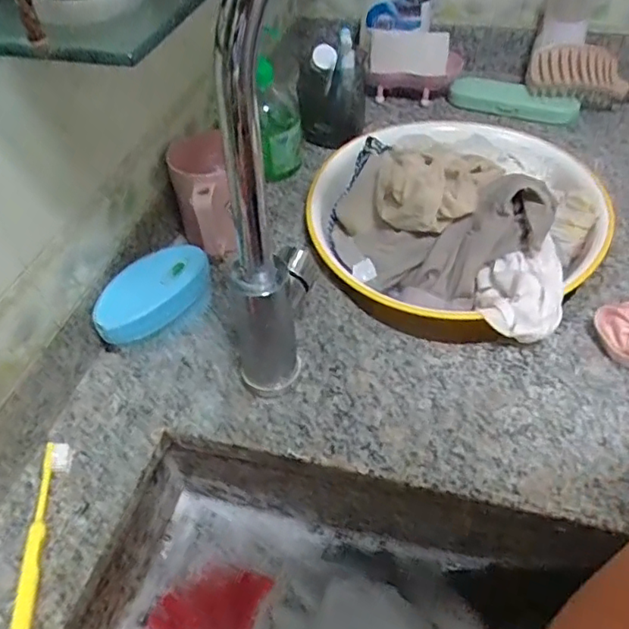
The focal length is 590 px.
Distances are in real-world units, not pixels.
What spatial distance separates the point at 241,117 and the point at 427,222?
0.825ft

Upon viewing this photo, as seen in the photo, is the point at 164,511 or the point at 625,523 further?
the point at 164,511

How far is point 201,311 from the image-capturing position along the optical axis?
548 mm

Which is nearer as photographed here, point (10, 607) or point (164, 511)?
point (10, 607)

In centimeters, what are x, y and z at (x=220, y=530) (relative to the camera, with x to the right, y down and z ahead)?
(-8.5, 19.4, 52.7)

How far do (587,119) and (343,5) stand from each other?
0.370 metres

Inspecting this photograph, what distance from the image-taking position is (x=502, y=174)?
53.2 centimetres

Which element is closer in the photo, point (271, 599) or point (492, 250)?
point (271, 599)

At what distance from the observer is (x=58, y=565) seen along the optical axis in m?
0.394

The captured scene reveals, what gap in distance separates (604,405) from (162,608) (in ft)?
1.293

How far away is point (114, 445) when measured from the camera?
18.00 inches

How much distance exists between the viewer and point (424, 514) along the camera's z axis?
1.494ft

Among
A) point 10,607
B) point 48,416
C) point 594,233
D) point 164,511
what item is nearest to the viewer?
point 10,607

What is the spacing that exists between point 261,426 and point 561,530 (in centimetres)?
23.2

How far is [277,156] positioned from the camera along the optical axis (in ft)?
2.207

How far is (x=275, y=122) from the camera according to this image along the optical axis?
25.92 inches

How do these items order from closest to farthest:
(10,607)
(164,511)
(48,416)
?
(10,607), (48,416), (164,511)

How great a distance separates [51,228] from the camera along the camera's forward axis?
1.419ft

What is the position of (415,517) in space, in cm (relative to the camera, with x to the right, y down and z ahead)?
(8.1, 16.2, 46.7)

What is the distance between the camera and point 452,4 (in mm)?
749

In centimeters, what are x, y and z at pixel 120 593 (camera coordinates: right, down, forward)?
(-15.3, 22.1, 46.4)

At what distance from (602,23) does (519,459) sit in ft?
2.167

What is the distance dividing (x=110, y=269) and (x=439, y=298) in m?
0.296
